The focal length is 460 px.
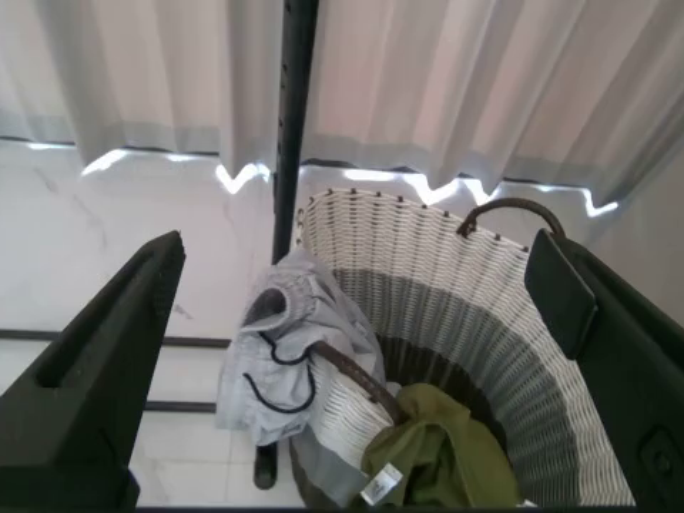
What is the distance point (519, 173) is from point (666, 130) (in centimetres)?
40.6

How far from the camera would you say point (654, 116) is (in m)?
1.357

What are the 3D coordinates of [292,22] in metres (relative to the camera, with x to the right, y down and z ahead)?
(-0.047, -0.223, 0.436)

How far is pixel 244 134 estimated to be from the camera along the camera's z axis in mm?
1298

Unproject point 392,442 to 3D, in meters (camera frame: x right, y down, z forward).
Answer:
(0.043, 0.158, 0.394)

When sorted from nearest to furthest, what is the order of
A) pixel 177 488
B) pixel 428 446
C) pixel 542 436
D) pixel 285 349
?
1. pixel 428 446
2. pixel 285 349
3. pixel 542 436
4. pixel 177 488

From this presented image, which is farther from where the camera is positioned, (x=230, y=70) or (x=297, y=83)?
(x=230, y=70)

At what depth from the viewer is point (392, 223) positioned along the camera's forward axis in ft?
2.283

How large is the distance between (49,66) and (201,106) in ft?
1.319

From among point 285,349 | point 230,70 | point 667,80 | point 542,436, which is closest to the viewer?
point 285,349

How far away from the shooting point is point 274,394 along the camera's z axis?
456 millimetres

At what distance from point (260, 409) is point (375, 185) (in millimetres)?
1056

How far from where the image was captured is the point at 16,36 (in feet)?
3.699

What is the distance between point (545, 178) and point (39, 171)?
1555mm

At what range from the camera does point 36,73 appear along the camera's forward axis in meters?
1.201

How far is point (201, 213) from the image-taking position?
1255 mm

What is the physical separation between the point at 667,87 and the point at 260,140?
3.760 ft

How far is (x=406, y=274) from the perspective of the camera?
0.746m

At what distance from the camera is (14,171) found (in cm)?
125.1

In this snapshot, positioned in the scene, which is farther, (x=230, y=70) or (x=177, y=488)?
(x=230, y=70)

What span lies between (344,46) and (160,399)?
945mm

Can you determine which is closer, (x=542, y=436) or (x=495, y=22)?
(x=542, y=436)

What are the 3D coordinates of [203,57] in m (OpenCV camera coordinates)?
(-0.367, -0.525, 1.200)
